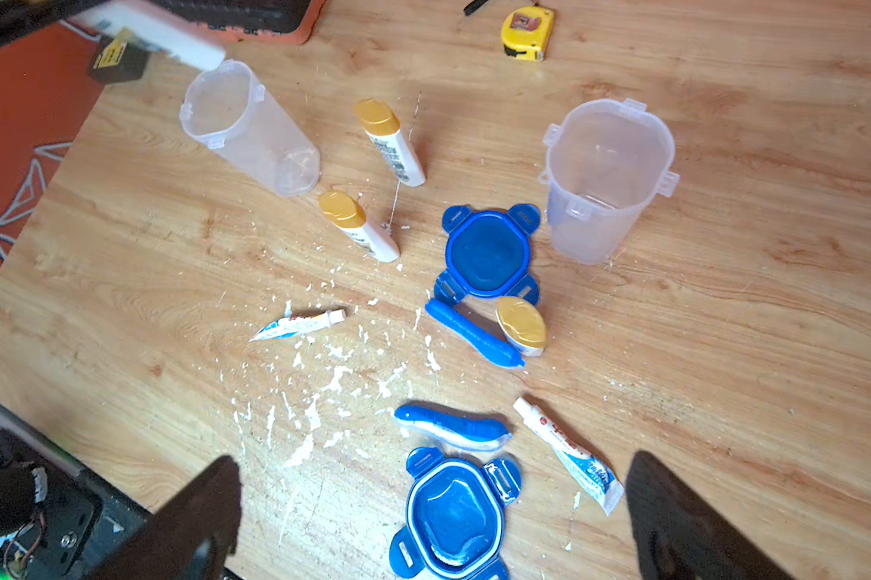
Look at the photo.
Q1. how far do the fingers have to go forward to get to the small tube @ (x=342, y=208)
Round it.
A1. 0.25 meters more.

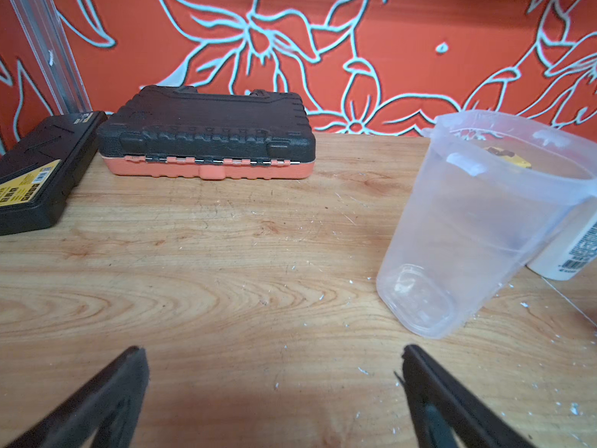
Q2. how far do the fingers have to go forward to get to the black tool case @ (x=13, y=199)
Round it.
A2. 0.16 meters more.

